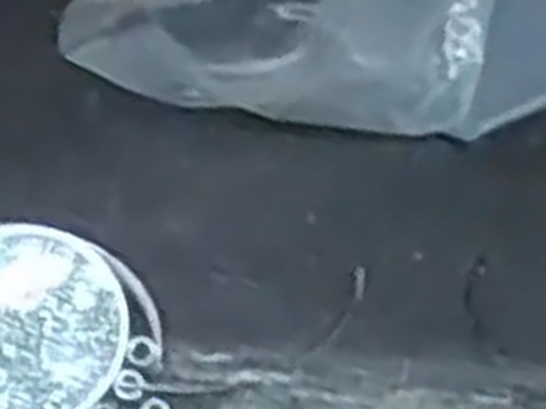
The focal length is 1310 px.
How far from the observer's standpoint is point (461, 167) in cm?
68.3

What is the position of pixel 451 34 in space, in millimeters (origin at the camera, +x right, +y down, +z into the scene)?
(91, -87, 674)

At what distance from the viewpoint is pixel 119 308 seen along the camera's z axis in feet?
2.06

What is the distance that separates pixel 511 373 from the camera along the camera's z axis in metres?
0.65

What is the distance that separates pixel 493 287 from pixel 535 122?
0.10 metres

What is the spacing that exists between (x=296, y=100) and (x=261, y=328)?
0.12 meters

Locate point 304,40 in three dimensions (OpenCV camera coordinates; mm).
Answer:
(16, -82, 661)

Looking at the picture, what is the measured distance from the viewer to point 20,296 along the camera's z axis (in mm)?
627

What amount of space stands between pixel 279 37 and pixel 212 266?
0.394 ft

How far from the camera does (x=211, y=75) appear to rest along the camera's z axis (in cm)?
66.5

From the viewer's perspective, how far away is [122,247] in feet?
2.13

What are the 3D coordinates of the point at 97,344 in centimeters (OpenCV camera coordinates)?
(-8.4, 6.7, 62.2)

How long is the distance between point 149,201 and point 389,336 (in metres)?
0.14

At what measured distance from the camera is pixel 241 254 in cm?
65.4

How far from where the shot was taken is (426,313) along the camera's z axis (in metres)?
0.66

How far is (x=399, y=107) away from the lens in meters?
0.66
